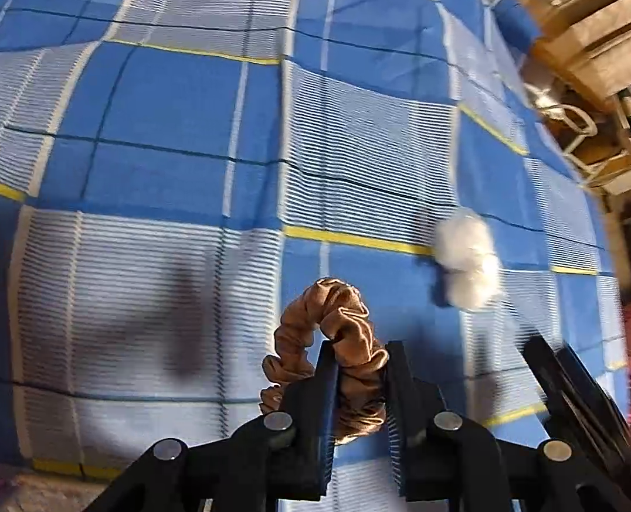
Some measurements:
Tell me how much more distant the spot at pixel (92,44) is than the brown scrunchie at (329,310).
83 millimeters
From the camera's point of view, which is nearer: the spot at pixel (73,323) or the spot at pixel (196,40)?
The spot at pixel (73,323)
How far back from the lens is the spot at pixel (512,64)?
507 millimeters
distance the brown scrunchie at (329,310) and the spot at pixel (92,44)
269 millimeters
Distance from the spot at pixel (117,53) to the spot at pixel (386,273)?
270 millimeters
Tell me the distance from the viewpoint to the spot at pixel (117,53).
211 millimeters
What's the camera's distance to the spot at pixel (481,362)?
283 millimeters
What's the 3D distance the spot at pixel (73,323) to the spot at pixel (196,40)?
237 millimeters
